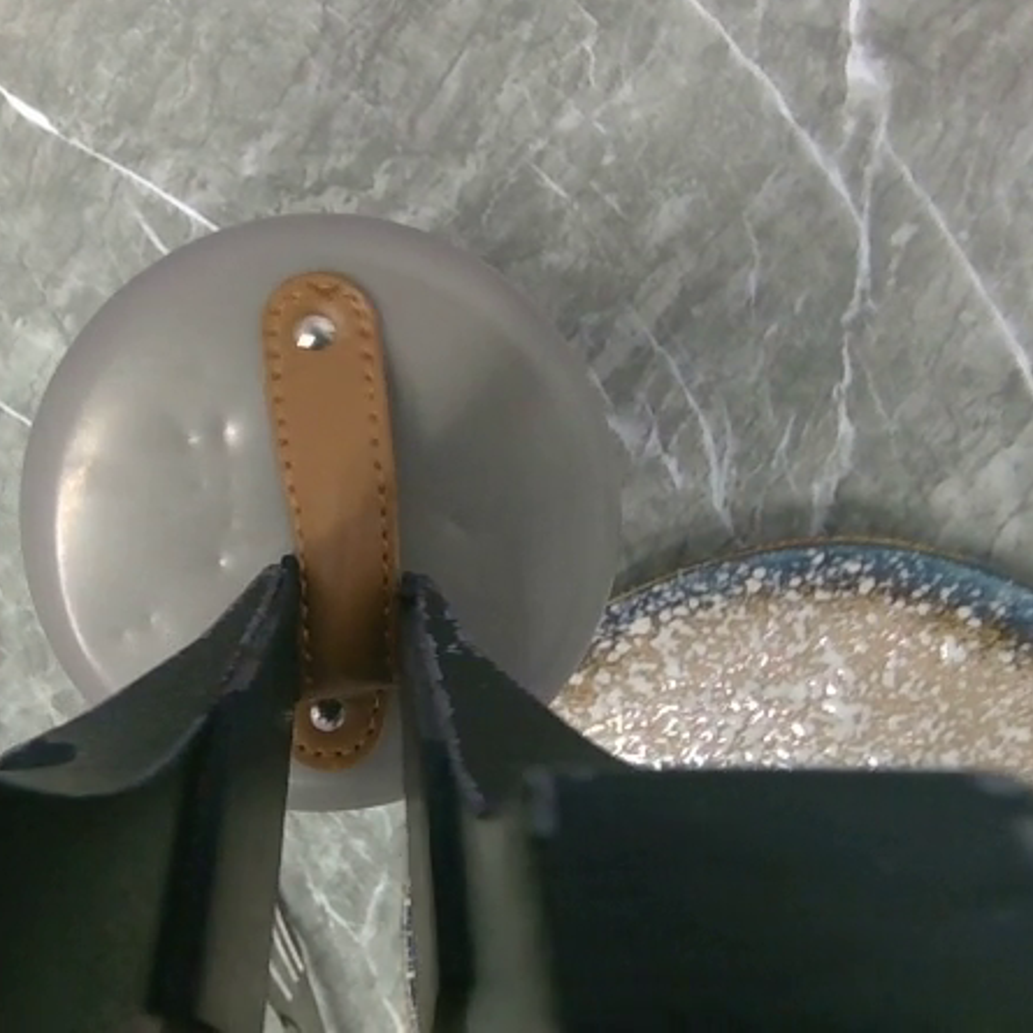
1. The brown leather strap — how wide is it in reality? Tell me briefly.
The width of the brown leather strap is 1.6 cm.
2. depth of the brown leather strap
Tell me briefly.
In this image, the depth of the brown leather strap is roughly 14.5 cm.
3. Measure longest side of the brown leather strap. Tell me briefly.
At its longest, the brown leather strap measures roughly 8.3 cm.
